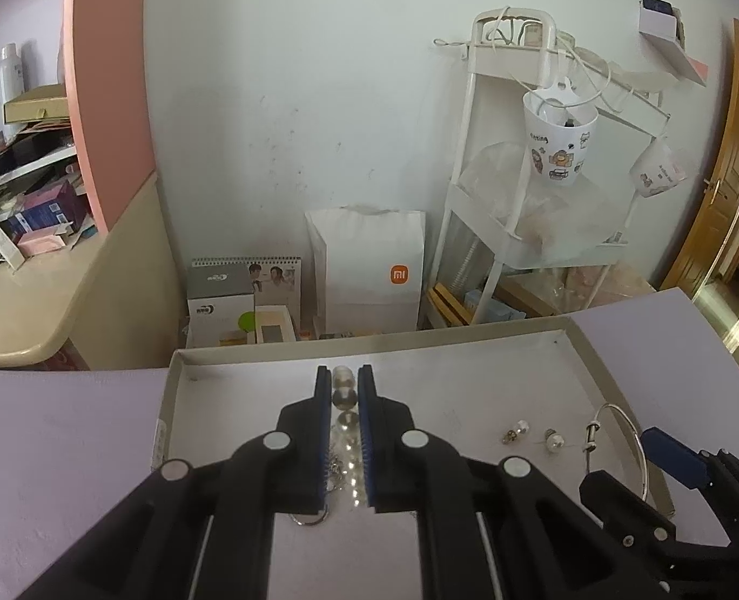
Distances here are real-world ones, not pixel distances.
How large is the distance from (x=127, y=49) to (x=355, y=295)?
637 mm

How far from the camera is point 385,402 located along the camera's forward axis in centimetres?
10.0

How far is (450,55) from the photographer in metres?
0.499

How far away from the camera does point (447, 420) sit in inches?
7.60

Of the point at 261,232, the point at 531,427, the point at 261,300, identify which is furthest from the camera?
the point at 261,300

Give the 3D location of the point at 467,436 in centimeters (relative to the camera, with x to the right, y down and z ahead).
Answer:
(6.1, 8.3, 18.6)

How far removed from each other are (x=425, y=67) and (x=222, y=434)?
65.1cm

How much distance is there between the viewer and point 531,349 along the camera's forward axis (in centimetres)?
24.1

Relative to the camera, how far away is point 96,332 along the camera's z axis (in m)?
0.279

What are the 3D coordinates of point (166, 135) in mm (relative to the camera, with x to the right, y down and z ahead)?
(-362, -300, 464)

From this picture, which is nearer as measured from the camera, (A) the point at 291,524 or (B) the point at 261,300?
(A) the point at 291,524

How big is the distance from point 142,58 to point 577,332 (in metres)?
0.704

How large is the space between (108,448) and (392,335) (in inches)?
7.80

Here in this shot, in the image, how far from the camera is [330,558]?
4.95 inches

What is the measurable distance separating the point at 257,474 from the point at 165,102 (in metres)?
0.621

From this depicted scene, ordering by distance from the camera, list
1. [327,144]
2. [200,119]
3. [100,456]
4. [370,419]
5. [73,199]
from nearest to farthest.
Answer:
[370,419] < [100,456] < [73,199] < [200,119] < [327,144]

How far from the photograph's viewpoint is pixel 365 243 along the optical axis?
0.661 m

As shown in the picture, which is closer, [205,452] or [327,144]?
[205,452]

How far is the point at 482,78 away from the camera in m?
0.510

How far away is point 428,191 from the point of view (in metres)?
0.703

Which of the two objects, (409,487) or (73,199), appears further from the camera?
(73,199)

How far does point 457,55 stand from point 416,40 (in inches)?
3.57

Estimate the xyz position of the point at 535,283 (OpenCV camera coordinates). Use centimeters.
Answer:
(47.3, -4.7, 86.3)
